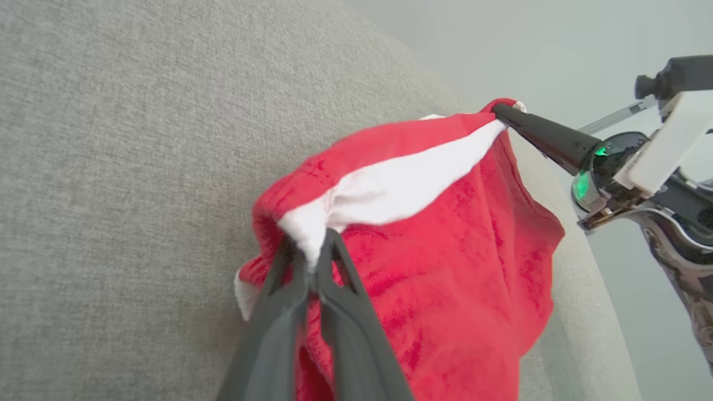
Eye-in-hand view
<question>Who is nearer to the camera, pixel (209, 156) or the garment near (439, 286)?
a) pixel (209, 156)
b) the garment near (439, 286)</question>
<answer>a</answer>
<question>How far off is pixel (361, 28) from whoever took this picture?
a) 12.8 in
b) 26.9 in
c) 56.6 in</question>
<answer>a</answer>
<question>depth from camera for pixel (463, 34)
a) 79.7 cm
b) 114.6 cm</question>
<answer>a</answer>
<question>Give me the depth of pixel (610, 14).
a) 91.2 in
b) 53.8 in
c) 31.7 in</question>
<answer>c</answer>
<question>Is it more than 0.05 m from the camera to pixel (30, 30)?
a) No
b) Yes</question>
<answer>b</answer>
